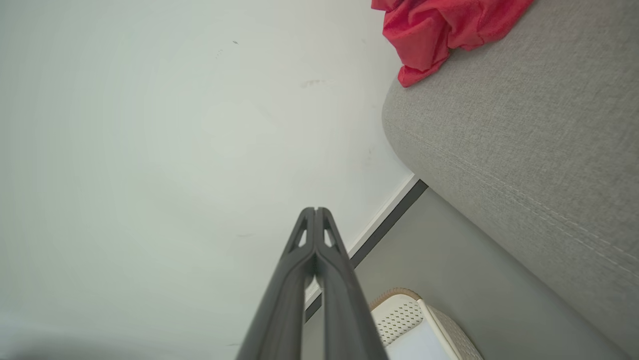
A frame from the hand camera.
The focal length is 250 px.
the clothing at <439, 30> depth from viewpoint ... 24.0 centimeters.
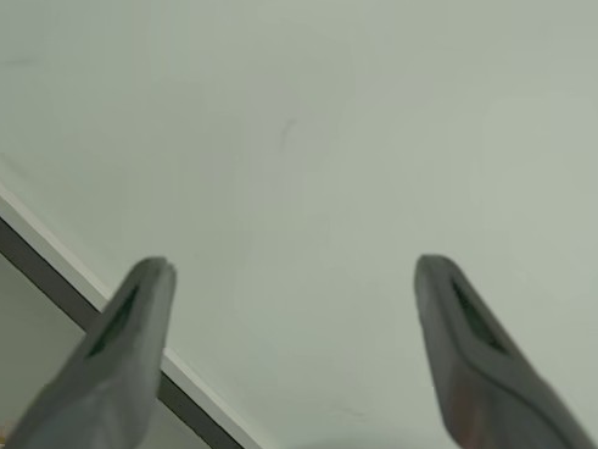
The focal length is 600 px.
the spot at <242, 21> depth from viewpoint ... 54.9 centimeters.
